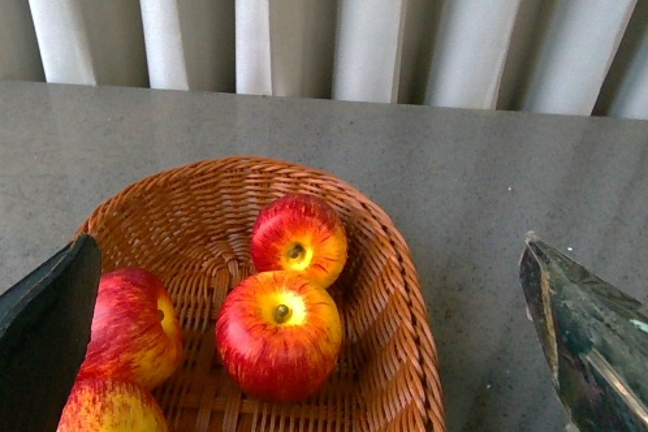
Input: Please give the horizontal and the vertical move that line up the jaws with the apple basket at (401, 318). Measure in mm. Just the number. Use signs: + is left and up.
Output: [-75, -170]
